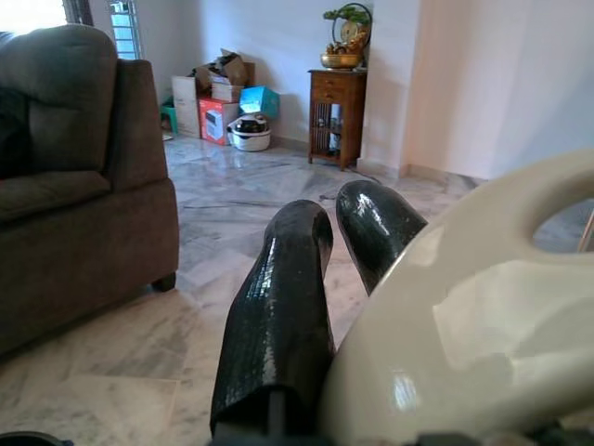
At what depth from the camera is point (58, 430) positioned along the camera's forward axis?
0.905 m

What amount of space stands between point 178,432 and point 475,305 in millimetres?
1024

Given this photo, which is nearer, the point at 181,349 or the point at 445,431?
the point at 445,431

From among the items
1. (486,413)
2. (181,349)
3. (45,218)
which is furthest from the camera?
(181,349)

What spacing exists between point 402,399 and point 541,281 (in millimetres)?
33

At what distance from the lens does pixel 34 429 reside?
90.7 cm

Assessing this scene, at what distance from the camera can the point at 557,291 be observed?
0.211ft

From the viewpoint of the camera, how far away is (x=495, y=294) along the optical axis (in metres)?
0.071

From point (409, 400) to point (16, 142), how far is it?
117.0cm

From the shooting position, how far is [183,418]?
3.065 ft

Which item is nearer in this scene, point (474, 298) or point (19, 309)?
point (474, 298)

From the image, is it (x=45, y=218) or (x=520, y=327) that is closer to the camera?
(x=520, y=327)

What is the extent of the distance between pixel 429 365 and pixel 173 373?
1122 millimetres

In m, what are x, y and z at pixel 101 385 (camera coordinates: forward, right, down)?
(1.011, -0.529, 0.455)

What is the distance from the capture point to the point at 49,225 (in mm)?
946

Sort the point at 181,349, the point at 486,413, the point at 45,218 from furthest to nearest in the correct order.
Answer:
the point at 181,349, the point at 45,218, the point at 486,413

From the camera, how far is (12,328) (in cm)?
98.0

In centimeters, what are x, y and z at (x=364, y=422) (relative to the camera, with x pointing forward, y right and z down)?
(7.4, 1.3, 4.1)

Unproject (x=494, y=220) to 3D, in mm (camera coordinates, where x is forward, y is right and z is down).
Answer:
(87, 46, 1)

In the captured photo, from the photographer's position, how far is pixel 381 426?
71mm

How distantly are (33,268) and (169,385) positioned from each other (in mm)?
463

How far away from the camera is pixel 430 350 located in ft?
0.235
